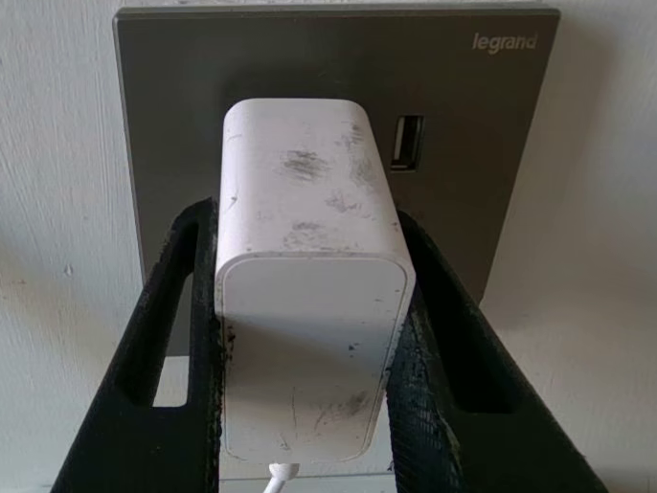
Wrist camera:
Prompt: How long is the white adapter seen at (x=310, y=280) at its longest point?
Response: 7.0 cm

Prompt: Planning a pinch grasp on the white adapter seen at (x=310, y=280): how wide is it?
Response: 3.0 cm

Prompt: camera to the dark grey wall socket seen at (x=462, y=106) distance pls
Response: 13.0 cm

